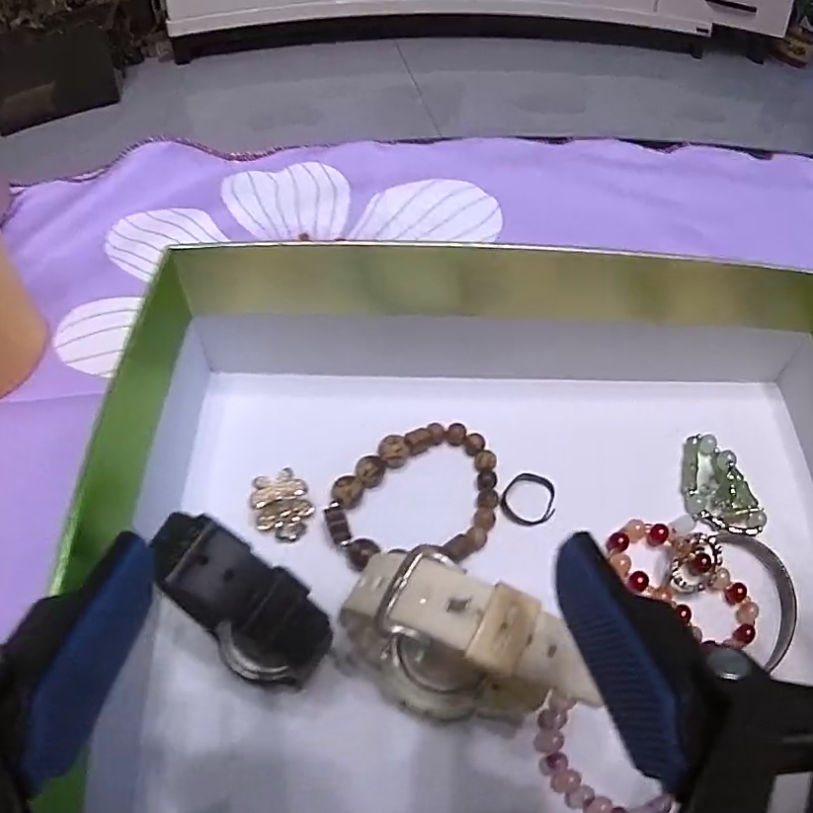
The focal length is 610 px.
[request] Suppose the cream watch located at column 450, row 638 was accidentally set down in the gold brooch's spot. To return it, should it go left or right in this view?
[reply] right
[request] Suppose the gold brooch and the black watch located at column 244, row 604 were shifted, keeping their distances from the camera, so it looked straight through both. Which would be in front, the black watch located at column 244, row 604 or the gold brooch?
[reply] the black watch
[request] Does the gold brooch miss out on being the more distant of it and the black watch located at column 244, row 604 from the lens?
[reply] no
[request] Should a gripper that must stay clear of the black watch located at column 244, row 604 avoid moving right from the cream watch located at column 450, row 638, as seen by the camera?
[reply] no
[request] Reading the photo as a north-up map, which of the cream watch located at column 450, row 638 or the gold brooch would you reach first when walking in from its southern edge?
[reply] the cream watch
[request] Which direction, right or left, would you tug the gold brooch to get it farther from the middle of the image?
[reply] left
